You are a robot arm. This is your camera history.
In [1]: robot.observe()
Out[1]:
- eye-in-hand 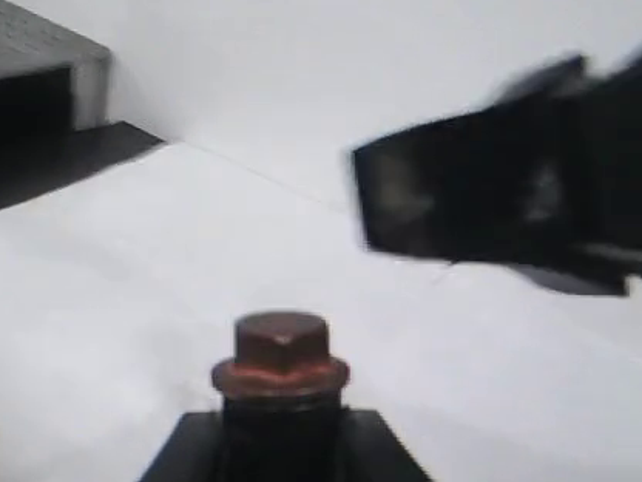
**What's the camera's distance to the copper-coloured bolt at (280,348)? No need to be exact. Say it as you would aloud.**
Eleven centimetres.

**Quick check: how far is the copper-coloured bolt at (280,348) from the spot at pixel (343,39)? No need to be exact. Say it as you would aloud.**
Sixty-two centimetres.

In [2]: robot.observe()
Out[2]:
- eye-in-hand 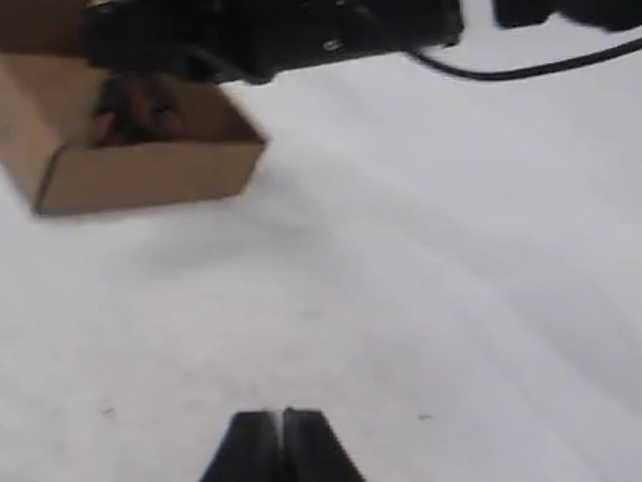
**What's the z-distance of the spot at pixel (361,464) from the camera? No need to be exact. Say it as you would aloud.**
Thirty-five centimetres.

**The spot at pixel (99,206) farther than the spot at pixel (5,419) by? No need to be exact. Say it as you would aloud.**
Ten centimetres.

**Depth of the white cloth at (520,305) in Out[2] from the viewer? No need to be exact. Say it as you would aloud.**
Fifty centimetres.

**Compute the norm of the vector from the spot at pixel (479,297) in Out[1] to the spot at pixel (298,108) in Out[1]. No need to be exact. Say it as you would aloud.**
Twenty-five centimetres.

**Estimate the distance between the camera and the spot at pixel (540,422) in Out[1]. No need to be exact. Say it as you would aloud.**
Fifty-five centimetres.

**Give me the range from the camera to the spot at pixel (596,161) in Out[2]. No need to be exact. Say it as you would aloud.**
Seventy centimetres.

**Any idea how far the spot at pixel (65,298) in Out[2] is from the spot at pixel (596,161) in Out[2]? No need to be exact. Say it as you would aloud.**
Fifty-one centimetres.

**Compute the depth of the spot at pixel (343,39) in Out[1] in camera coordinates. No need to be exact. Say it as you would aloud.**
Seventy centimetres.

